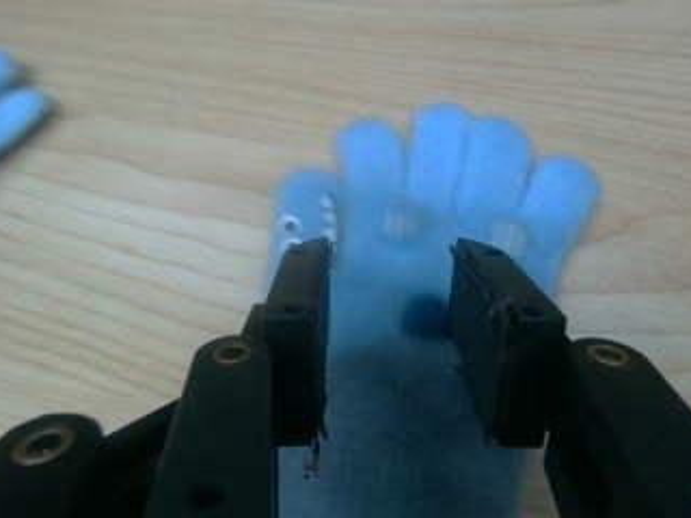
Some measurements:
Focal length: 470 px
Estimate how far from the lens point (85,169) is. Answer in cm. Number only.
15.4
Which of point (143,372) or point (428,104) is the shorter distance from the camera?
point (143,372)
Checking: how far is point (122,478) from my camera right now? Answer in cm. Number only.
6.1
